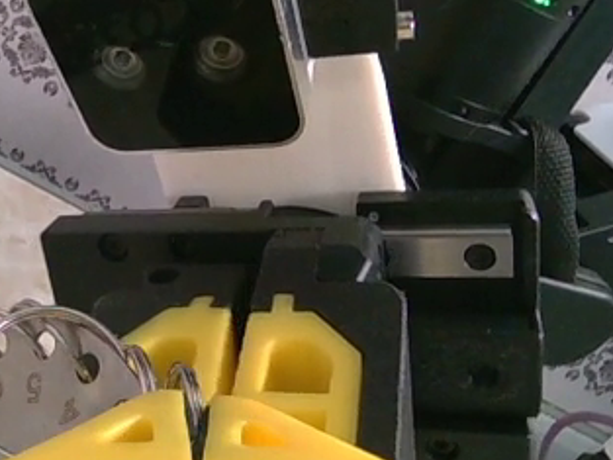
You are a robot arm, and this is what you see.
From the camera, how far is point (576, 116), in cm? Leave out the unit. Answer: 29.3
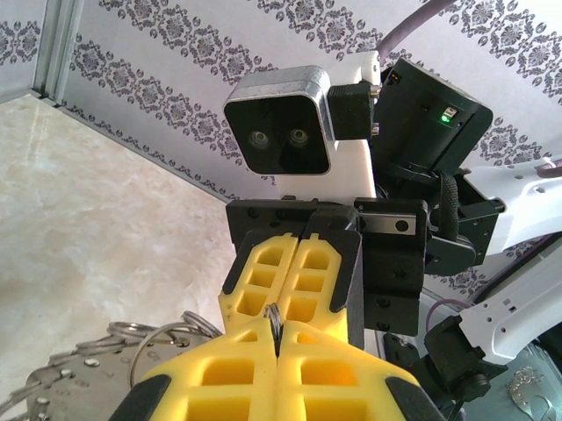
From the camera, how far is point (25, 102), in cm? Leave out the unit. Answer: 56.3
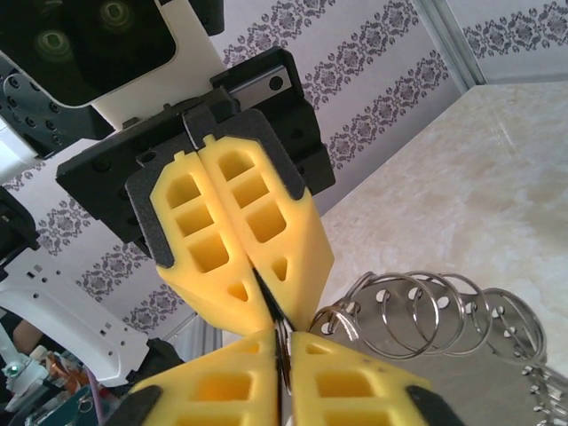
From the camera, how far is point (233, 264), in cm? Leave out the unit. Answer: 10.1
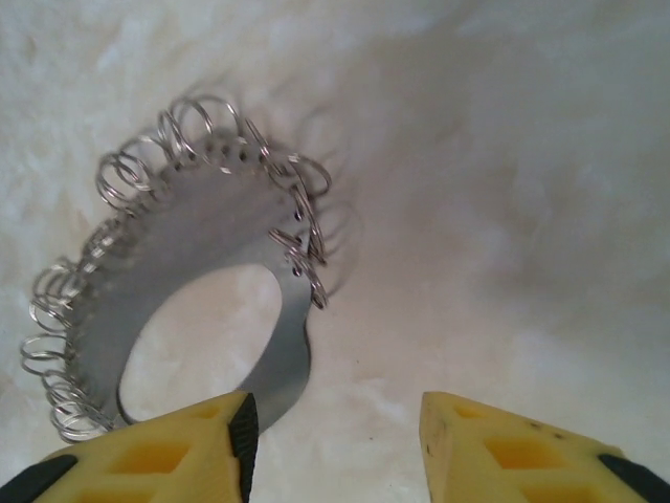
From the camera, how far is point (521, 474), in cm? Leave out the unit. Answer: 5.8
